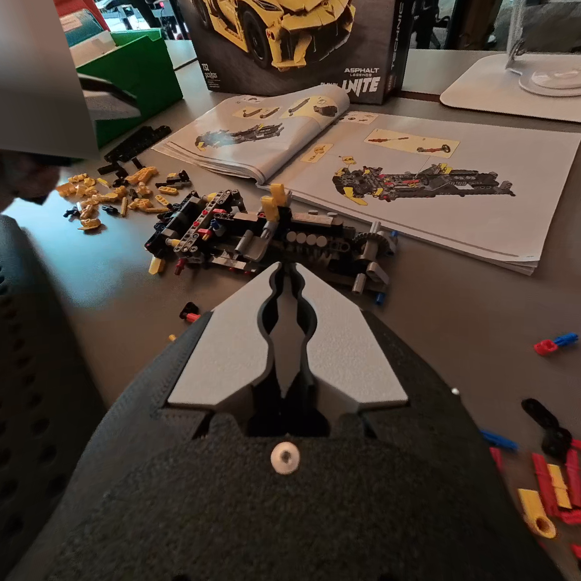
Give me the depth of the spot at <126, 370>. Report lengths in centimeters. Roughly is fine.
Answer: The camera is 19 cm from the spot at <126, 370>.
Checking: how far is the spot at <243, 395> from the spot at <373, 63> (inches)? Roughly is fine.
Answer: Around 17 in, point to point.
